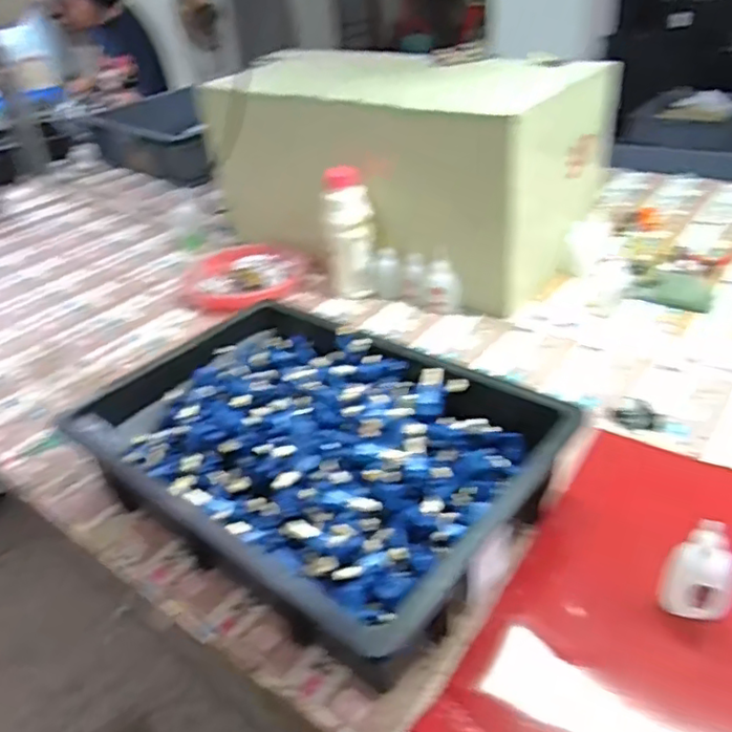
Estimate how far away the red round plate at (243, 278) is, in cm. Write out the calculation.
Edges: (179, 293), (306, 262)
Physical size ≈ 21.2 cm
Apparent size = √((306 - 179)² + (293 - 262)²) = 131 px
Focal length ≈ 650 px
Depth = focal length · physical size / apparent size = 650 · 21.2 / 131 = 105.2 cm
